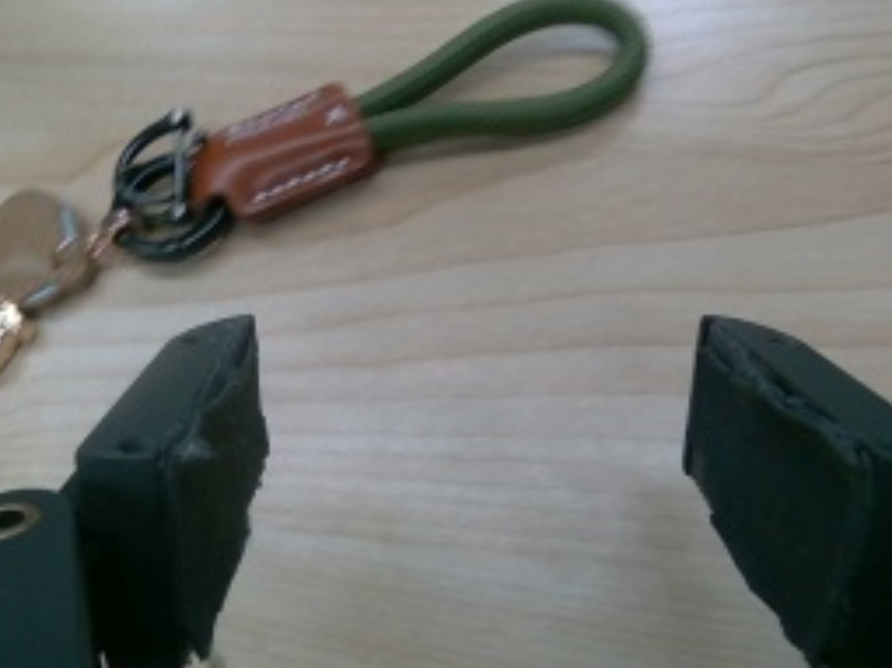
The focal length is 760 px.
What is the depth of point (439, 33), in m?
0.183
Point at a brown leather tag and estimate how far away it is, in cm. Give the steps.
Pixel: (274, 162)
Edges: (195, 194), (363, 124)
Apparent size = √((363 - 195)² + (194 - 124)²) = 182 px
Actual size ≈ 3.8 cm
Distance from the camera = focal length · actual size / apparent size = 760 · 3.8 / 182 = 15.9 cm
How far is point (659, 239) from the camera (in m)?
0.149
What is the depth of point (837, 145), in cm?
15.3
